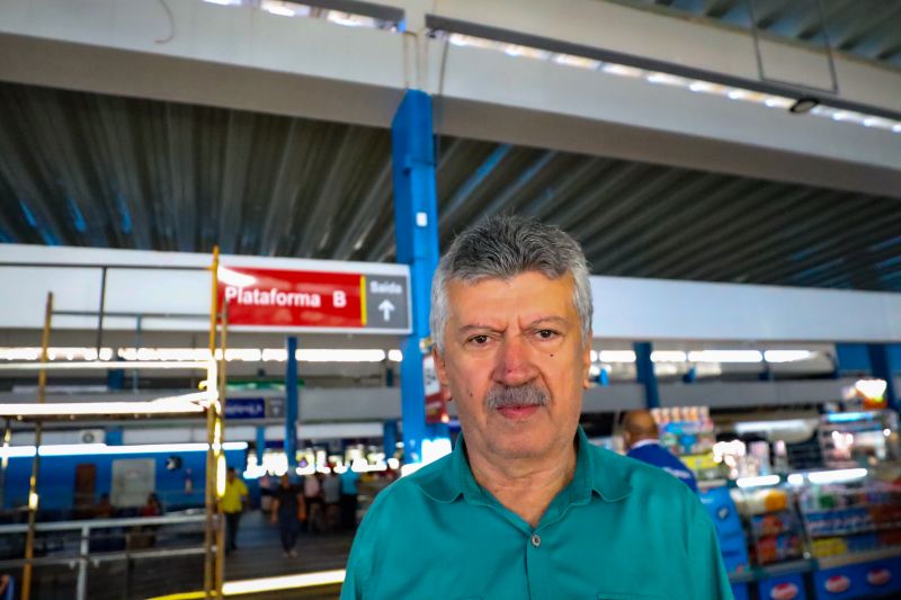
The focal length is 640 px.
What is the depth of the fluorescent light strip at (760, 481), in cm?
502.7
